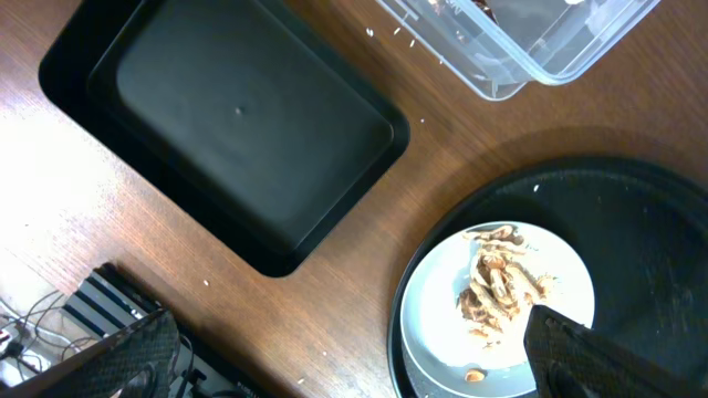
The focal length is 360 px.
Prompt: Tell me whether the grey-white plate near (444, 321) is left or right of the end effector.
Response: Compared with the jaws, the grey-white plate near (444, 321) is off to the right.

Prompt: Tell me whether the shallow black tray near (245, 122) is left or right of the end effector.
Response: Compared with the jaws, the shallow black tray near (245, 122) is off to the left.

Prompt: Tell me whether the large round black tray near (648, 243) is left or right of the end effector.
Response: Compared with the jaws, the large round black tray near (648, 243) is off to the right.

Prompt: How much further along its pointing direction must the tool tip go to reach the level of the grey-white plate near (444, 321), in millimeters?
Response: The fingertips would draw level with the grey-white plate near (444, 321) after a forward move of 202 mm.

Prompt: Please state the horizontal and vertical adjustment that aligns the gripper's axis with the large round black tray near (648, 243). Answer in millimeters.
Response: In gripper coordinates, pointing the fingers straight at the large round black tray near (648, 243) calls for a shift of 288 mm to the right and 120 mm down.

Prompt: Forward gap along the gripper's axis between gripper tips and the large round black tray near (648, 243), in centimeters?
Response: The along-axis distance from the fingertips to the large round black tray near (648, 243) works out to 22.4 cm.

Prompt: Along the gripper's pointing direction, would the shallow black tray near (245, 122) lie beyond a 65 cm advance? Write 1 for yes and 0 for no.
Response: 0

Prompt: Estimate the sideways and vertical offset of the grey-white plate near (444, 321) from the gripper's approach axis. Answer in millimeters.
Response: The in-plane displacement from the gripper axis to the grey-white plate near (444, 321) amounts to 90 mm to the right and 198 mm down.

